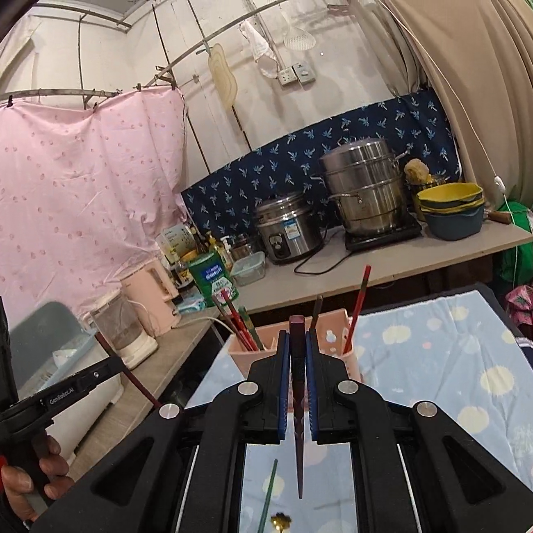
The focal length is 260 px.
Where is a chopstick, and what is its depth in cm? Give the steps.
Pixel: (366, 274)
Opposite edges: (345, 353), (369, 264)
Size in the image = √((369 - 345)² + (353 - 264)²) = 92 px
Actual size ≈ 13.5 cm
Depth = focal length × actual size / size in the image = 260 × 13.5 / 92 = 38.2 cm
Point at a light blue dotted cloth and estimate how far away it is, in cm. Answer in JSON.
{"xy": [450, 352], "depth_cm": 38.0}
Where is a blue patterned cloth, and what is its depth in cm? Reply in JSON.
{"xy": [414, 124], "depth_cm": 91.3}
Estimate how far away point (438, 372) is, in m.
0.35
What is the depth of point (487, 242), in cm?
60.5
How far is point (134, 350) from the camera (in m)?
0.66
